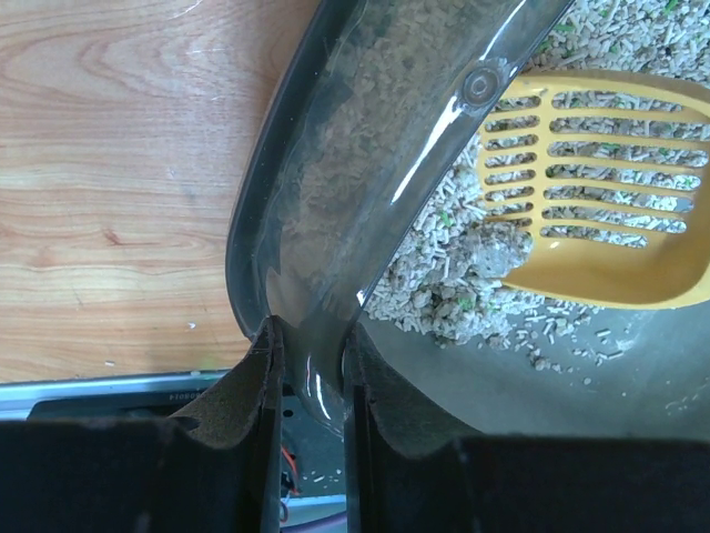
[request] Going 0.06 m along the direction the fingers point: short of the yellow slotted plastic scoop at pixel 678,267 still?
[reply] No
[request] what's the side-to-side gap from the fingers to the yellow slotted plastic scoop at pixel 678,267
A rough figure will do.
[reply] Right by 6 in
